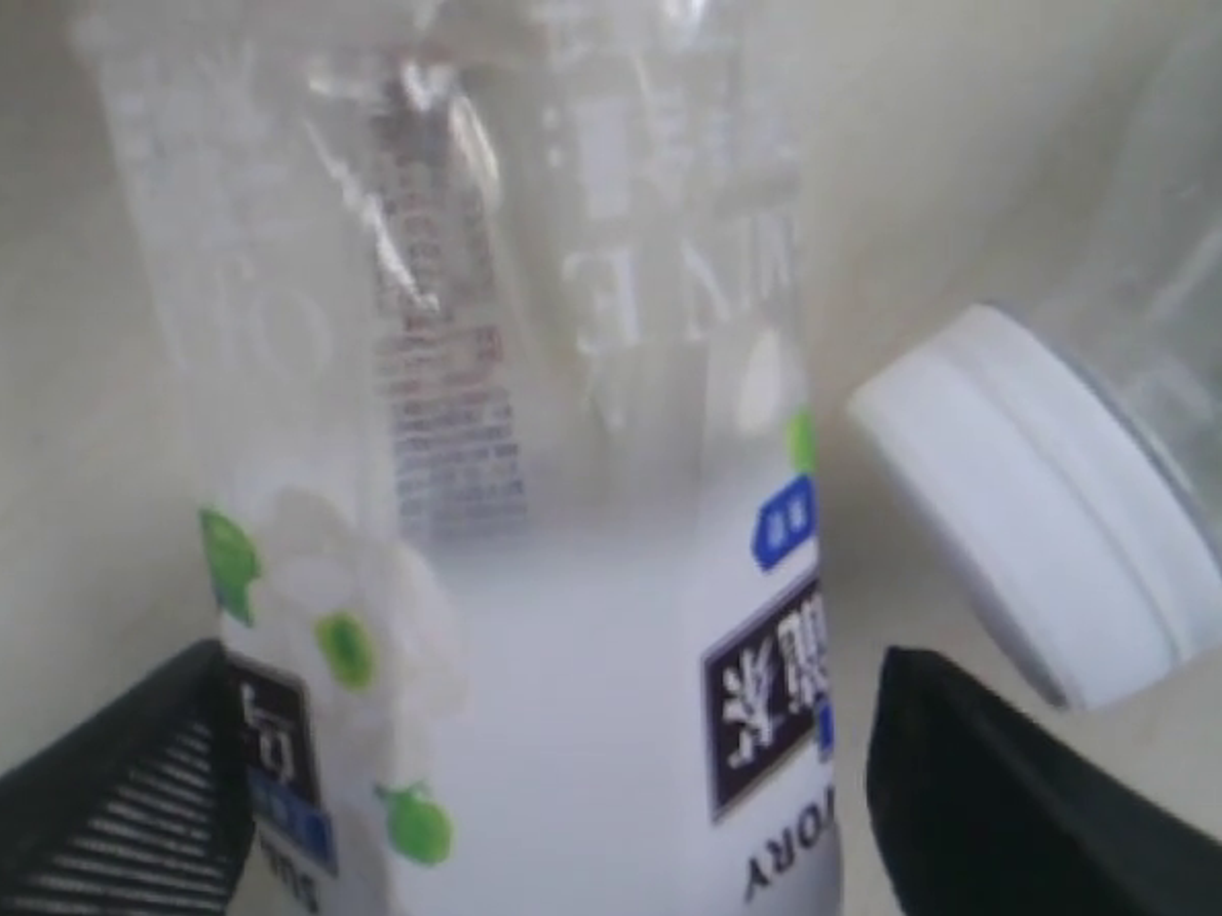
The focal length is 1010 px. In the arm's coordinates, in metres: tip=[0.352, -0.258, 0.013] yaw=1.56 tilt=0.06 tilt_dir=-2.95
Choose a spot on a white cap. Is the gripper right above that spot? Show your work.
White cap: pixel (1036, 535)
Where the gripper would land: (583, 716)
Error right in the image ≈ 0.039 m
Error up in the image ≈ 0.032 m
Image right, in the arm's axes = (cos(yaw), sin(yaw)) = (cos(1.56), sin(1.56)) = (0.011, 1.000)
Image up, in the arm's axes = (-sin(yaw), cos(yaw)) = (-1.000, 0.011)
Move = error right × image right + error up × image up = 0.039 × (0.011, 1.000) + 0.032 × (-1.000, 0.011) = (-0.032, 0.039) m
Goal = tip + move = (0.352, -0.258) + (-0.032, 0.039) = (0.320, -0.219) m
Distance to move = √((-0.032)² + 0.039²) = 0.050 m
Lined up (within 0.02 m)? 0.050 ≥ 0.02, so no
